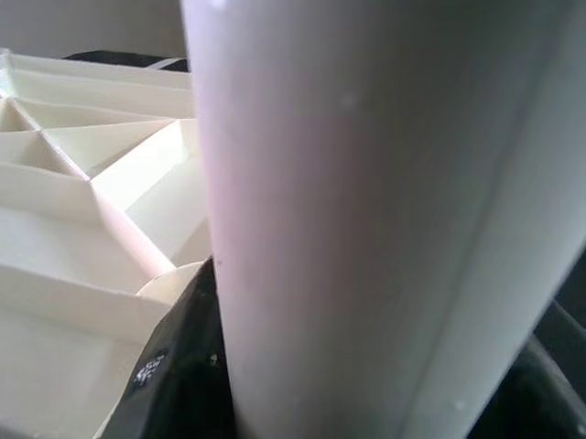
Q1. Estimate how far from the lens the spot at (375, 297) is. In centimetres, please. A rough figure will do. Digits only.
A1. 5

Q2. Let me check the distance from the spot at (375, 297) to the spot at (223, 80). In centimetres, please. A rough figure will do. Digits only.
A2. 4

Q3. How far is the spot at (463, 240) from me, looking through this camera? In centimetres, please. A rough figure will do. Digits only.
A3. 5

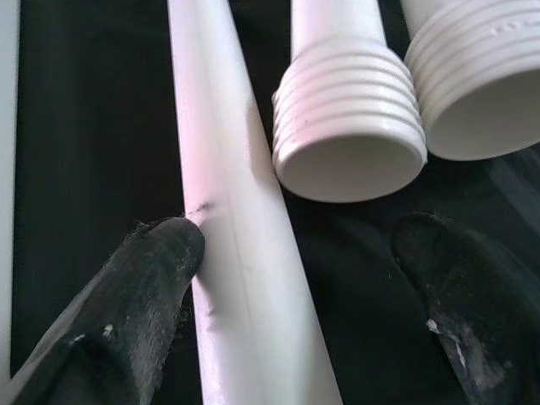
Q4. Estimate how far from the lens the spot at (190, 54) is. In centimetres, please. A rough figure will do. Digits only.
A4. 14

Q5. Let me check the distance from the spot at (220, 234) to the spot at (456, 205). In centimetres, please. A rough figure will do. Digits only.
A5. 9

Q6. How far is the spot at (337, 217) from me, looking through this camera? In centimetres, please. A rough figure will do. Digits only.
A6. 13

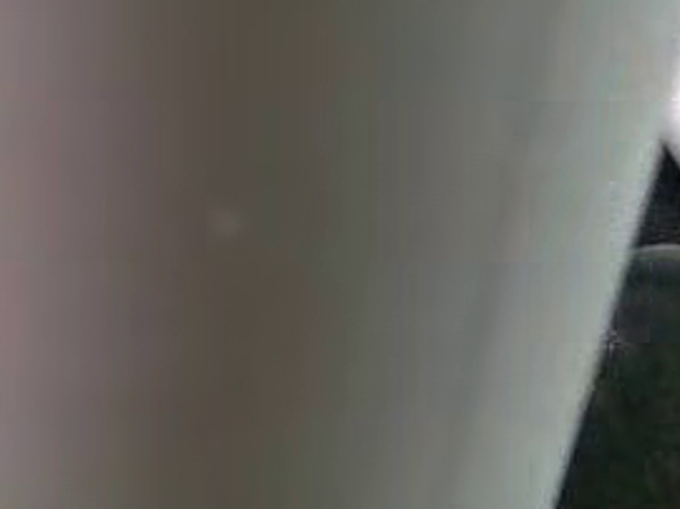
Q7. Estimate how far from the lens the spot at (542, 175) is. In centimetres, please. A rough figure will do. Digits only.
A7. 5

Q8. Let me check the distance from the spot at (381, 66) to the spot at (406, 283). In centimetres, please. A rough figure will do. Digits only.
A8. 1

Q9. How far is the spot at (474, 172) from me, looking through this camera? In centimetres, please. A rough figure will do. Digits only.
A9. 5

